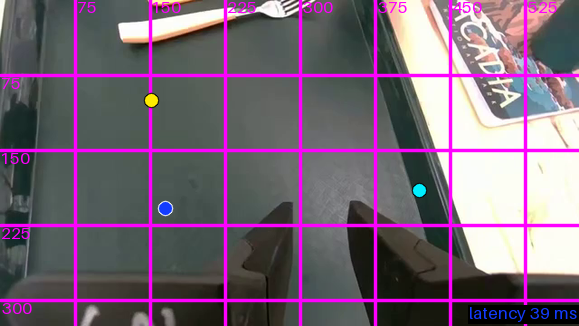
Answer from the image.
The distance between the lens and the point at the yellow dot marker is 10.7 in.
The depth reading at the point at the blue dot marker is 9.5 in.
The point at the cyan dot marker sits 10.0 in from the camera.
